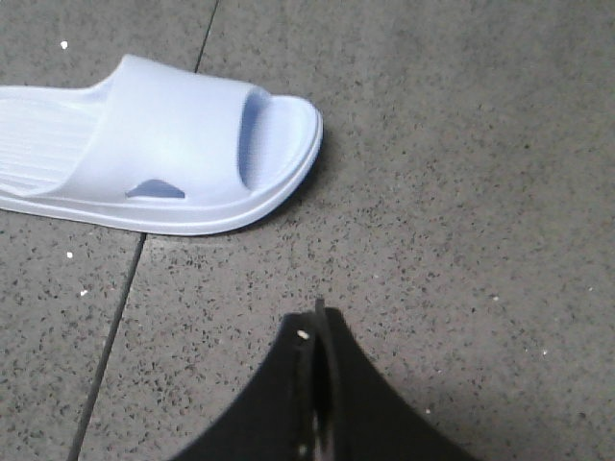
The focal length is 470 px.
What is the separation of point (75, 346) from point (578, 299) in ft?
0.87

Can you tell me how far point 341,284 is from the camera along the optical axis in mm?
262

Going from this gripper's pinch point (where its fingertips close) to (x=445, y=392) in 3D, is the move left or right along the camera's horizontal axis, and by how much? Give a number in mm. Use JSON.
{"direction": "right", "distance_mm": 65}

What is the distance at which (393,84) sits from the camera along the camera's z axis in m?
0.35

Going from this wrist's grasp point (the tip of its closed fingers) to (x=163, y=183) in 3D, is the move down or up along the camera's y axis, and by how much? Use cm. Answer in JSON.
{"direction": "up", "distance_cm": 5.1}

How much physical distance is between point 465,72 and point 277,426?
0.34 metres

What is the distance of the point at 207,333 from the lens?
0.25 metres

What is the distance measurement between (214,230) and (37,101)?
150 mm

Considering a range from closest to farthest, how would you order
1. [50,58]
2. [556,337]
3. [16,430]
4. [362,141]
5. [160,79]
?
[16,430] → [556,337] → [160,79] → [362,141] → [50,58]

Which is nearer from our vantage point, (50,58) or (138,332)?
(138,332)

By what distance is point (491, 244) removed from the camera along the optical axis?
276mm

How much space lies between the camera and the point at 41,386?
0.762 ft

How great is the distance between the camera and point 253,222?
0.28 meters

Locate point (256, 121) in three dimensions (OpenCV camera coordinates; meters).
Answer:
(-0.030, -0.061, 0.295)

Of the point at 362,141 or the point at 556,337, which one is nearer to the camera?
the point at 556,337

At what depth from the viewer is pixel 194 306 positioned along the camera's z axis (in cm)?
25.5

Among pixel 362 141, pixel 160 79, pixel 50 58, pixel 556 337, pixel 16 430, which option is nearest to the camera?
pixel 16 430

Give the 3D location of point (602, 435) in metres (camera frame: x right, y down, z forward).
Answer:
(0.138, 0.100, 0.220)

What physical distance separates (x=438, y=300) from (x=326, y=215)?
81 millimetres

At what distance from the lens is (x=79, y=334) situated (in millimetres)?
247

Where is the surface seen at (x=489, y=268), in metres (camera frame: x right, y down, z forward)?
(0.104, 0.028, 0.268)

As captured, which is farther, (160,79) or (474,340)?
(160,79)

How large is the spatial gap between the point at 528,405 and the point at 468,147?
163mm

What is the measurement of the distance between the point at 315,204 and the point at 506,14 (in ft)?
0.82

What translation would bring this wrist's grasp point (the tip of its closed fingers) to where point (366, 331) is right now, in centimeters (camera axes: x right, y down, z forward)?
(2.9, 2.7, 13.1)

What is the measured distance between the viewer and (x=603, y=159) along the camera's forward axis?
1.019 ft

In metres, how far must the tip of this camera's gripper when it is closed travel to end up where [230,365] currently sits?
0.13
